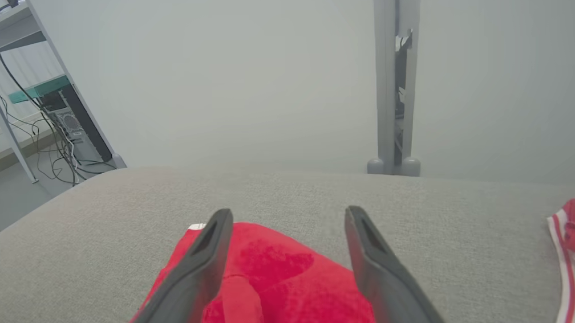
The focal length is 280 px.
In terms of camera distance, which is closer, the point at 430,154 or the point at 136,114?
the point at 430,154

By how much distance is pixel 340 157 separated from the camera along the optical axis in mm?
678

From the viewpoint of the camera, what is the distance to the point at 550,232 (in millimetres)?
224

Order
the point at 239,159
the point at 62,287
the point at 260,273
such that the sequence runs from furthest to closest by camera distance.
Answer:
the point at 239,159 → the point at 62,287 → the point at 260,273

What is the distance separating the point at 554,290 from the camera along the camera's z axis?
178mm

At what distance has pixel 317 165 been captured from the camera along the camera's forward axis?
712 millimetres

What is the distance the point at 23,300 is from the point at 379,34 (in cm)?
67.0

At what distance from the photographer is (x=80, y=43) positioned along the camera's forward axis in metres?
0.863

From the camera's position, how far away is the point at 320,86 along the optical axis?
62.8 cm

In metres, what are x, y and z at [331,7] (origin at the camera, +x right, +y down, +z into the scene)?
(0.083, -0.291, 0.558)

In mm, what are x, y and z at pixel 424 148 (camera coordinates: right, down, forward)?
(290, -26, 600)

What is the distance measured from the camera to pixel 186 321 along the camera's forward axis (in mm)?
63

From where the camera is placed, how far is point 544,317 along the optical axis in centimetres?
16.5

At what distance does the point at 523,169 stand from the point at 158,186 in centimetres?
67.8

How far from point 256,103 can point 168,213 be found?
1.276 ft

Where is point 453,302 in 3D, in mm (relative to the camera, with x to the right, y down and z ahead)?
(119, 100, 190)

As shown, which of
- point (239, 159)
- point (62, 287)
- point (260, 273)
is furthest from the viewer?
point (239, 159)

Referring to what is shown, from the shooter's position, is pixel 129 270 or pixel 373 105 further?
pixel 373 105

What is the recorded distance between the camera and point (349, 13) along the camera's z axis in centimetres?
55.0

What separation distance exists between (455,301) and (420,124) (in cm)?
45.6

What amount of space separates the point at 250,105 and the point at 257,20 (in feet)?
0.618

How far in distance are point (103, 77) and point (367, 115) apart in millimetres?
816

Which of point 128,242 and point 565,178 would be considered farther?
point 565,178
